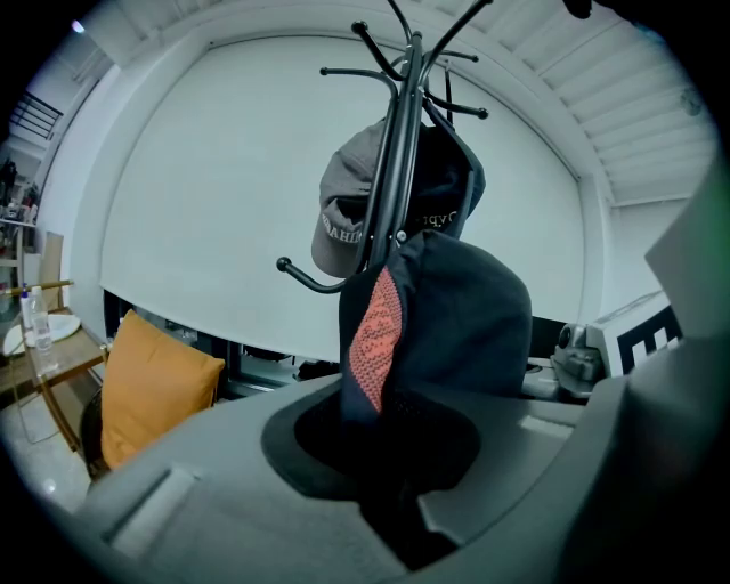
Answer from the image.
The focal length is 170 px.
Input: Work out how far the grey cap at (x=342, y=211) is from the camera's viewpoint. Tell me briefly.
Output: Looks like 21.6 centimeters.
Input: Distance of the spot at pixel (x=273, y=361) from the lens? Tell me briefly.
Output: 102.9 centimeters.
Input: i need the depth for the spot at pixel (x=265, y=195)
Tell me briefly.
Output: Roughly 49.4 centimeters.
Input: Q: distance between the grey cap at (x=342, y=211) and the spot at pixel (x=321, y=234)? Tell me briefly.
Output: Around 7.4 centimeters.
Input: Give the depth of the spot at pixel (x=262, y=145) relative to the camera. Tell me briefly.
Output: The spot at pixel (x=262, y=145) sits about 47.2 centimeters away.
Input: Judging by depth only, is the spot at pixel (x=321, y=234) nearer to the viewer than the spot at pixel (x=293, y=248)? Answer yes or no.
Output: Yes.
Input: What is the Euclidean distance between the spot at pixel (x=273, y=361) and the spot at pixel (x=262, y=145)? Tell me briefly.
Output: Looks like 118.4 centimeters.
